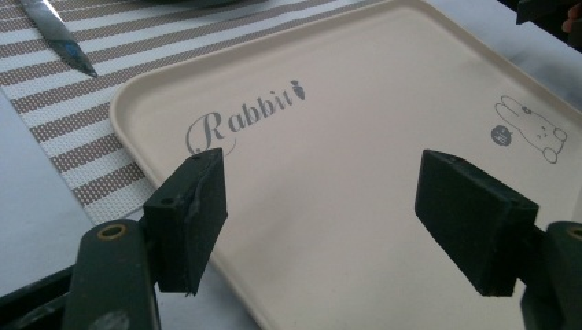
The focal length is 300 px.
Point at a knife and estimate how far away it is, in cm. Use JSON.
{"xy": [54, 32], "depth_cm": 19.2}
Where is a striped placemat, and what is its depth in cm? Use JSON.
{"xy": [137, 36], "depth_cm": 21.3}
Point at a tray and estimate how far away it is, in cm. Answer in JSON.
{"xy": [324, 102], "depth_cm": 22.3}
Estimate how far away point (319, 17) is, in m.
0.30
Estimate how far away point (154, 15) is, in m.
0.23
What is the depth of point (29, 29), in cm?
18.9
